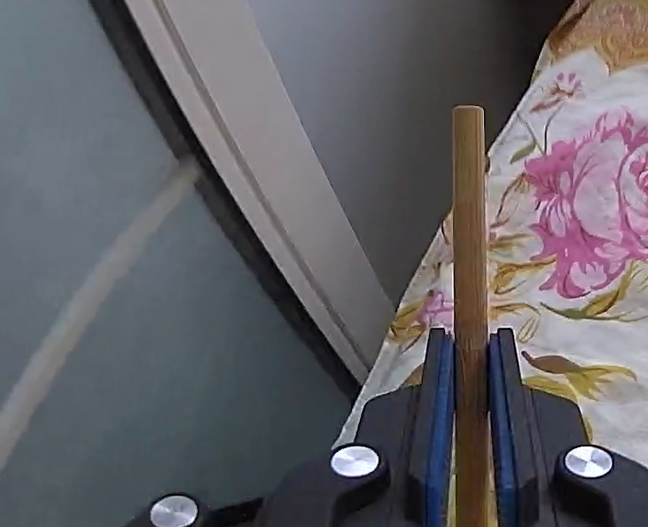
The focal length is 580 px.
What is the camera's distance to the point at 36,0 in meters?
0.245

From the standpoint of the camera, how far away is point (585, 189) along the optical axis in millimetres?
375

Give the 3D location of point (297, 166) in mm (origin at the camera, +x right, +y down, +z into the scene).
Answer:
(-20, -66, 401)

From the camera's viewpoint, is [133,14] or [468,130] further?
[133,14]

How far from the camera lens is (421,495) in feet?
0.247

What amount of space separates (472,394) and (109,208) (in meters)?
0.252

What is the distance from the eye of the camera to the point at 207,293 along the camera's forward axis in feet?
1.224

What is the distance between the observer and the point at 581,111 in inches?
16.75

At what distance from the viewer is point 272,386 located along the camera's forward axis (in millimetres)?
440

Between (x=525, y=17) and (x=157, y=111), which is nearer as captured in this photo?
(x=157, y=111)

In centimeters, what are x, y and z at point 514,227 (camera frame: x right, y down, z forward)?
(12.9, -2.4, 38.2)

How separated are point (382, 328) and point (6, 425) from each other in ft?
1.119

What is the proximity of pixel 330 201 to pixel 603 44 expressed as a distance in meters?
0.295

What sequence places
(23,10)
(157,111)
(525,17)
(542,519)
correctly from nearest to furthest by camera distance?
(542,519)
(23,10)
(157,111)
(525,17)

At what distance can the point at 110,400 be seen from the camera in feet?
1.039

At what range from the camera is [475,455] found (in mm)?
113

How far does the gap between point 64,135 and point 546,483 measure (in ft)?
0.919

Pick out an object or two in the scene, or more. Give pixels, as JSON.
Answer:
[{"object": "wooden chopstick", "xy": [469, 233]}]
